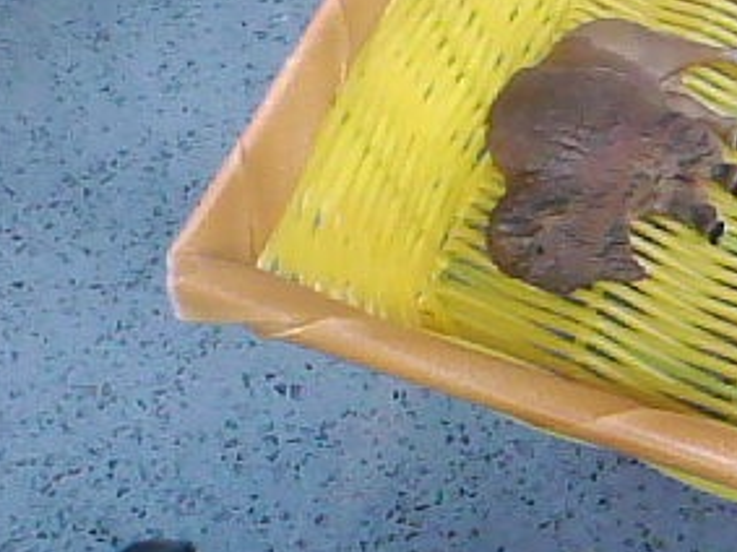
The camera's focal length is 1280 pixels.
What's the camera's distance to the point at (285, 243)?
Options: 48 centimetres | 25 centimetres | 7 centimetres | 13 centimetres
25 centimetres

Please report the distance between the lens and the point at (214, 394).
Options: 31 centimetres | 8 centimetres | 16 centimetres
31 centimetres

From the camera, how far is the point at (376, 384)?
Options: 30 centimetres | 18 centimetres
30 centimetres

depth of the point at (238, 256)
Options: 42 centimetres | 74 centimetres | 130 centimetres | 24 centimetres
24 centimetres

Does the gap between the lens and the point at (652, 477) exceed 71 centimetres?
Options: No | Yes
No

